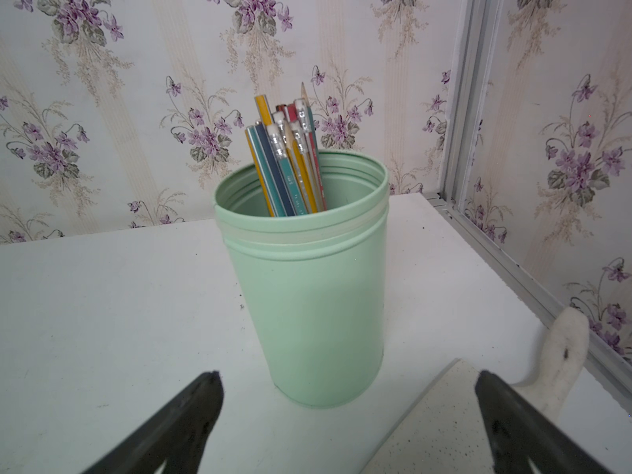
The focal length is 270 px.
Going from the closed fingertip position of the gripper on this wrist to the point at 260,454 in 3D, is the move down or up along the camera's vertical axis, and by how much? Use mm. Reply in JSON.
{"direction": "down", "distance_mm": 89}

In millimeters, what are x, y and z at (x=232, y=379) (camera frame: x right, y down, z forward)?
(-70, 113, 234)

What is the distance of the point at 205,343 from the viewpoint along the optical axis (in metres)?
0.268

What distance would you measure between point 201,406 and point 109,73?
499 mm

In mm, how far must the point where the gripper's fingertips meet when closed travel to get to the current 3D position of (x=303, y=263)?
61

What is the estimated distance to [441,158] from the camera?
508 mm

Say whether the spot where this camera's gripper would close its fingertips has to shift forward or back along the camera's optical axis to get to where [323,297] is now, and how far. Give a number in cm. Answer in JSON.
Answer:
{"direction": "forward", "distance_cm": 5.6}

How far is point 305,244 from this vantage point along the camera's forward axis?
5.26 inches

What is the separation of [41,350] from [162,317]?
0.350 feet

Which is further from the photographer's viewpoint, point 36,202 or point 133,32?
point 36,202

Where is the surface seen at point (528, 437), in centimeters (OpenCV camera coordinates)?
(5.6, 4.9, 6.4)

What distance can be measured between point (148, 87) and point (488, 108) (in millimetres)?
532

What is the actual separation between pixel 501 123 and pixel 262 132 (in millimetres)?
402

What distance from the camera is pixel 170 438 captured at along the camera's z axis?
75mm

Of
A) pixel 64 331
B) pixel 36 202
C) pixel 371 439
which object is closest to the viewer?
pixel 371 439

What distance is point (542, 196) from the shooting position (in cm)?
32.9

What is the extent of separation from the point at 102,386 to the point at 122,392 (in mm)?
23

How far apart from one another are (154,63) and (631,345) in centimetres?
67.6

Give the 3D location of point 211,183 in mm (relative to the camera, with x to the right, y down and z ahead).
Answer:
(-189, -92, 507)

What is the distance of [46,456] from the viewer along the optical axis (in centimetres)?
20.4

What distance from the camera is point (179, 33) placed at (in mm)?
394

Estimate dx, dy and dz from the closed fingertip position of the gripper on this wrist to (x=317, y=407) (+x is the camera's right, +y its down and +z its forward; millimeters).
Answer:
(-7, 73, 111)

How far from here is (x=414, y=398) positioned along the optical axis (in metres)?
0.201

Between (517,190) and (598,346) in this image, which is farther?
(517,190)

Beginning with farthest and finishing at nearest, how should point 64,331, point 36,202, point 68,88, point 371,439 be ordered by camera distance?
point 36,202
point 68,88
point 64,331
point 371,439

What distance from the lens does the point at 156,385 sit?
9.34 inches

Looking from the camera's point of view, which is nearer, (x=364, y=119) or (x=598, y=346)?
(x=598, y=346)
